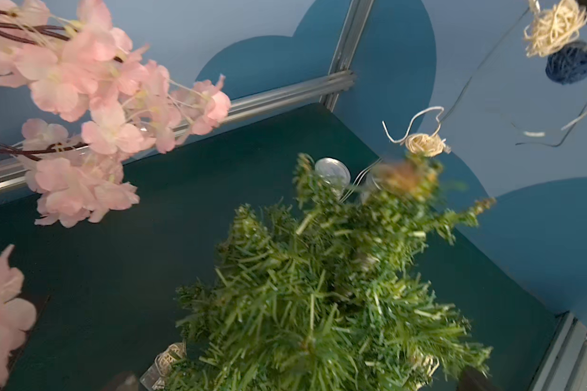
In the camera view, which way is the blue ball from the tree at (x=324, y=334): left or right?
Answer:
right
would the gripper's fingertips end up beyond the tree after going 1 inch forward? Answer yes or no.
Answer:
no
From what you can see on screen, is the tree up or down from the blue ball?
Answer:
down
